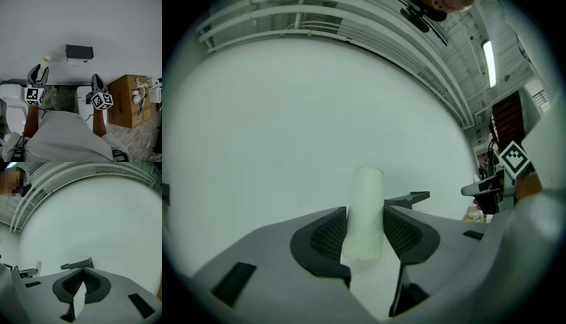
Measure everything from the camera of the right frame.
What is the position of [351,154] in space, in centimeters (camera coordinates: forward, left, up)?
(31.6, 4.4, 2.0)

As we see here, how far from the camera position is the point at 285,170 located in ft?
0.716

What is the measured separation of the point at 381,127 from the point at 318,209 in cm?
39.7

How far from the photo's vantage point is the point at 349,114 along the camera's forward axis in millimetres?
359

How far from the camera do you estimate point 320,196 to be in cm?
24.3

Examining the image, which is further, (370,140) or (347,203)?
(370,140)

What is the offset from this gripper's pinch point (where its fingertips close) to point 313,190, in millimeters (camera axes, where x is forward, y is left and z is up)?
(128, 150, -30)

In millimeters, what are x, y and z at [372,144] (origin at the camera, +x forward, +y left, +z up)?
(363, -28, 62)

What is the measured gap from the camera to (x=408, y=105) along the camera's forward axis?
62.8cm

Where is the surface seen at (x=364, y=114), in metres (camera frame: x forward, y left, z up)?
(0.391, 0.002, 0.200)

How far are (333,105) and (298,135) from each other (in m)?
0.185

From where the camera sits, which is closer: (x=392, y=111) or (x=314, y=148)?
(x=314, y=148)

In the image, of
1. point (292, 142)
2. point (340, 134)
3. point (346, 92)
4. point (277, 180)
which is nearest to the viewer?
point (277, 180)

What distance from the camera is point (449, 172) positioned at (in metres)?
0.662

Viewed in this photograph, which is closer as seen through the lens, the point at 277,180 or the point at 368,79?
the point at 277,180

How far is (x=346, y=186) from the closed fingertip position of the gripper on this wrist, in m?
0.186

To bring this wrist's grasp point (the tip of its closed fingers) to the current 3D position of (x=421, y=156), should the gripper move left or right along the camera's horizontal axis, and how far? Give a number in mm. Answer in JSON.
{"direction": "right", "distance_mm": 308}

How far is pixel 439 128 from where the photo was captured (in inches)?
33.04

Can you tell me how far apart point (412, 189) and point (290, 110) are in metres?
0.576

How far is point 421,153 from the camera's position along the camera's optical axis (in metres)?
0.501

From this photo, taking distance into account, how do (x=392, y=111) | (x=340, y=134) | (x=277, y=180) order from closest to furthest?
(x=277, y=180) → (x=340, y=134) → (x=392, y=111)

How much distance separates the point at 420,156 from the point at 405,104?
403 millimetres

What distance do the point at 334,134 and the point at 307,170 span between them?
146 millimetres

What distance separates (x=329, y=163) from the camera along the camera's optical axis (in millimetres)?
278

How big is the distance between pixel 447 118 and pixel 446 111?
41.1cm

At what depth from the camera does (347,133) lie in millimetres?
330

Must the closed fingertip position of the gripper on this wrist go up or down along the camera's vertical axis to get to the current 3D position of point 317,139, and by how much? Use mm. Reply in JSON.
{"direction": "up", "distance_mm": 120}
